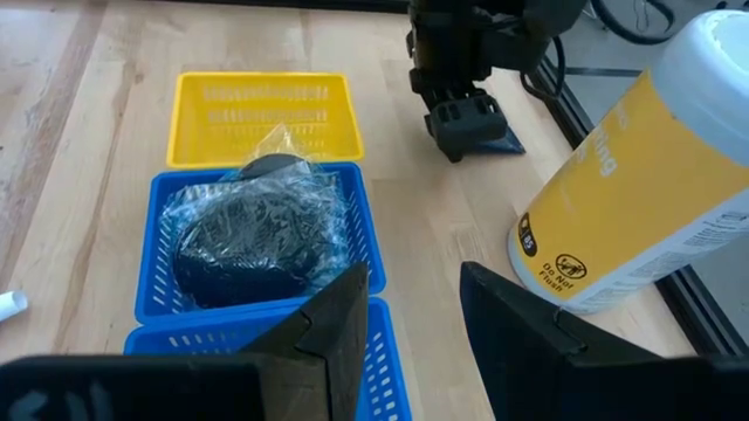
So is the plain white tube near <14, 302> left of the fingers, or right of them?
My answer: left.

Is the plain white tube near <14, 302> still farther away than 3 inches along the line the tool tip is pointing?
Yes.

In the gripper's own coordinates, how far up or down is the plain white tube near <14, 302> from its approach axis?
Move 3.3 inches down.

